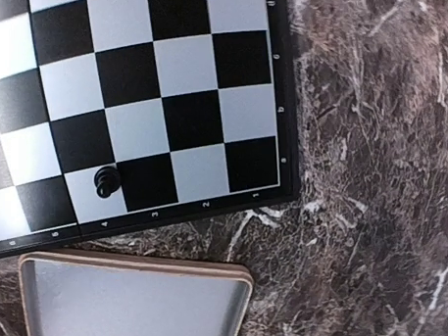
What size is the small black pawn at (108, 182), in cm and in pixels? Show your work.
Actual size ≈ 1.5 cm
Opposite edges: (94, 182), (120, 182)
Size in pixels = 120 - 94 = 26 px
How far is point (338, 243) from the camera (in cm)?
25.8
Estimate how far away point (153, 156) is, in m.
0.180
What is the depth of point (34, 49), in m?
0.139
